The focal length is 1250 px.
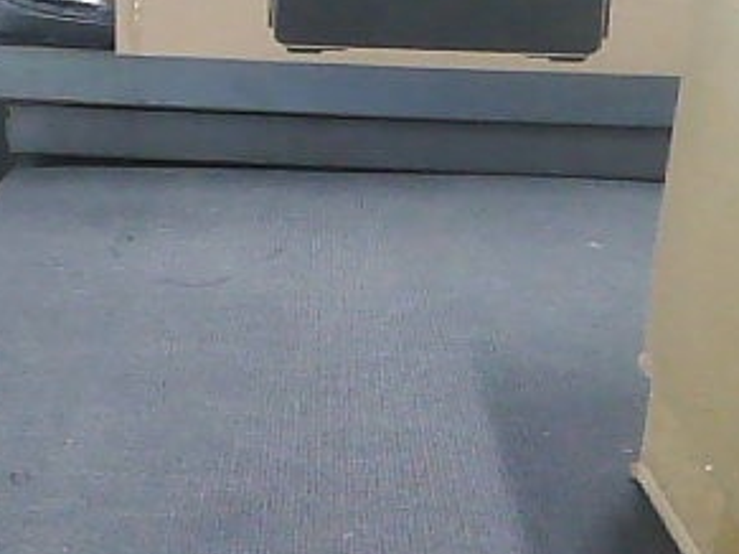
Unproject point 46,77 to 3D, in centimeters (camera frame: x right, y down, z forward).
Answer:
(-23.9, -14.8, 91.8)

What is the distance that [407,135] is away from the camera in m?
0.970

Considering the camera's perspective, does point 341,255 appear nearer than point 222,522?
No

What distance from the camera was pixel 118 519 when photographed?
44.8cm

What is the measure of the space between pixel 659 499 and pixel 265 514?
0.149 metres

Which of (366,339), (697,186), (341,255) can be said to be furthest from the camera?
(341,255)

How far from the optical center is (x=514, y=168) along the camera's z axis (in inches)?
38.86

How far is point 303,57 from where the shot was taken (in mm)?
949

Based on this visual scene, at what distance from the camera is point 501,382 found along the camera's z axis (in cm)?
59.8

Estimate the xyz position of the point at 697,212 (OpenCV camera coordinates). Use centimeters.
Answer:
(10.8, -2.1, 43.4)

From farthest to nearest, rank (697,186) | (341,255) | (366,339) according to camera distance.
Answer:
(341,255) → (366,339) → (697,186)

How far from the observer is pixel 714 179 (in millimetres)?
419

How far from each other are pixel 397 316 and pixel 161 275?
0.469 ft

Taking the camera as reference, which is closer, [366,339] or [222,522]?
[222,522]

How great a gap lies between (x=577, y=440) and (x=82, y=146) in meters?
0.535

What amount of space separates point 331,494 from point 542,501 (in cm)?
8.1

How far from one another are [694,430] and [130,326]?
1.005 ft

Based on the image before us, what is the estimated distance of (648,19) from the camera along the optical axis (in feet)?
3.274

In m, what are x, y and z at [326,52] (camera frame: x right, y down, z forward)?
(-0.033, -0.169, 0.952)

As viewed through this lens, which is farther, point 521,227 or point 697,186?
point 521,227

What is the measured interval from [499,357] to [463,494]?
0.148 meters

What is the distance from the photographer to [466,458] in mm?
517

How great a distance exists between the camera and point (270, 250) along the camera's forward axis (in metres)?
0.770
